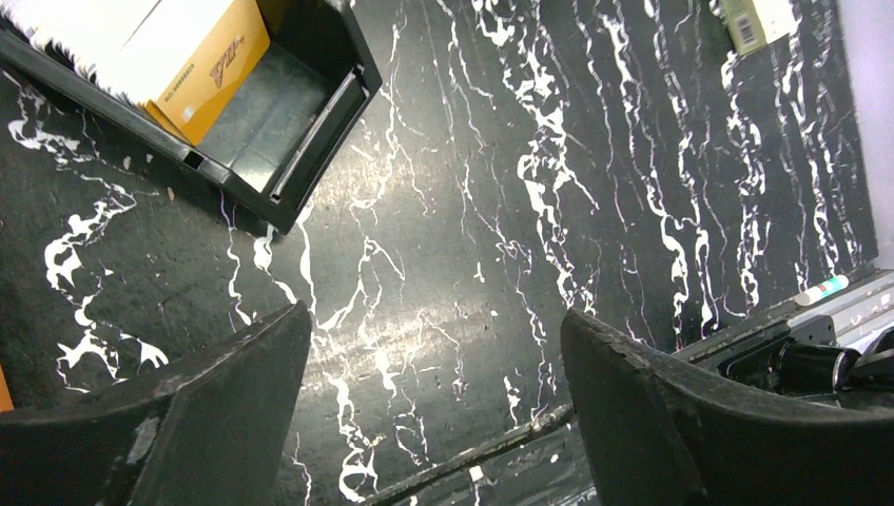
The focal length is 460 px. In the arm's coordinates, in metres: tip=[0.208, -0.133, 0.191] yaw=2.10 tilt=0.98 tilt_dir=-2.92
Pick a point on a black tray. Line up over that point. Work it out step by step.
Black tray: at (317, 138)
Going straight down, the gripper lands at: (325, 292)
Error right in the picture ≈ -0.013 m
Error up in the picture ≈ 0.095 m
Picture right, in the arm's axes = (cos(yaw), sin(yaw)) = (cos(2.10), sin(2.10)) = (-0.505, 0.863)
Picture up, in the arm's axes = (-sin(yaw), cos(yaw)) = (-0.863, -0.505)
Move = error right × picture right + error up × picture up = -0.013 × (-0.505, 0.863) + 0.095 × (-0.863, -0.505) = (-0.075, -0.059) m
New position = tip + move = (0.208, -0.133) + (-0.075, -0.059) = (0.133, -0.192) m
Distance to move = √((-0.075)² + (-0.059)²) = 0.095 m
Lined up to begin with (within 0.02 m)? 0.095 ≥ 0.02, so no
